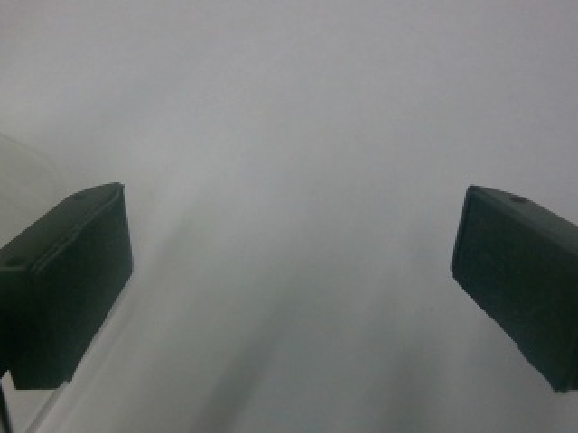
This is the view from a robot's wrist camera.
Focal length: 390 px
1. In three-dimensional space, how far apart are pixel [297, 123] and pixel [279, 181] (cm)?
3.1cm
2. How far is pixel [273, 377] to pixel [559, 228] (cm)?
8.5cm
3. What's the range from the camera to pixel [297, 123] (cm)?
17.1cm
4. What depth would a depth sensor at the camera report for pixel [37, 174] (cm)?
18.2cm
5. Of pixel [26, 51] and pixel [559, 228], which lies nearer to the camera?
pixel [559, 228]
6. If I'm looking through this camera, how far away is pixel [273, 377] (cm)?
12.0cm
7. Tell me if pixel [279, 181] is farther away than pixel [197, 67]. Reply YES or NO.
NO
